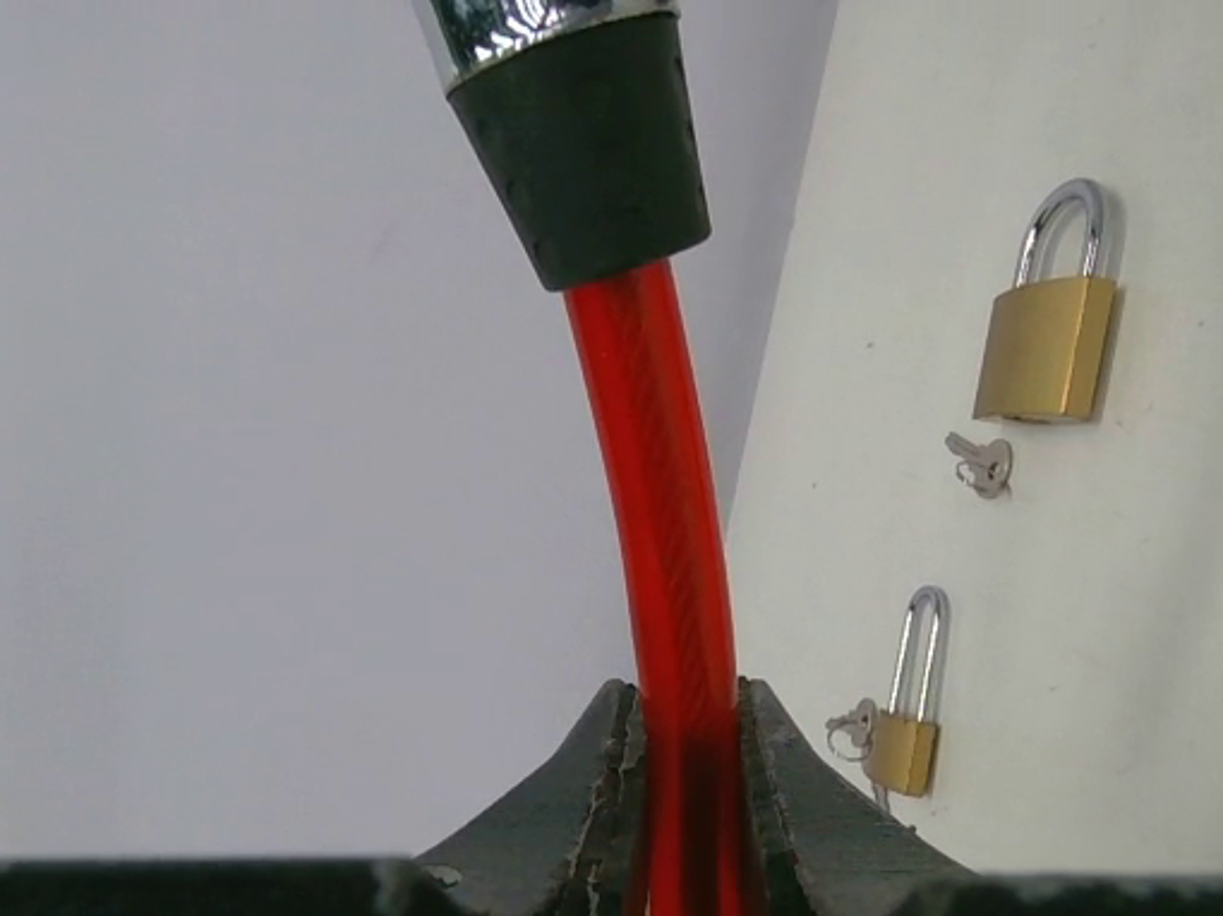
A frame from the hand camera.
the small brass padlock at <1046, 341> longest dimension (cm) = 7.5
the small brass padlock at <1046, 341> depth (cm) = 27.2
